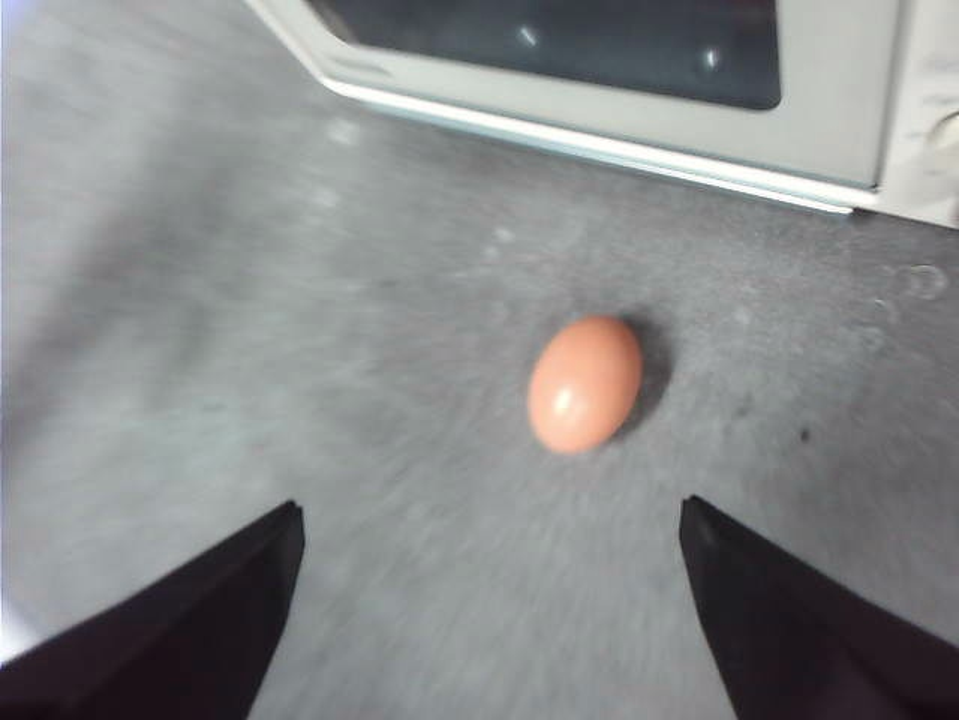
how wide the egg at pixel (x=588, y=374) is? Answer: That'd be about 1.8 inches.
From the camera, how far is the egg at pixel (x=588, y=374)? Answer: It's 10.5 inches away.
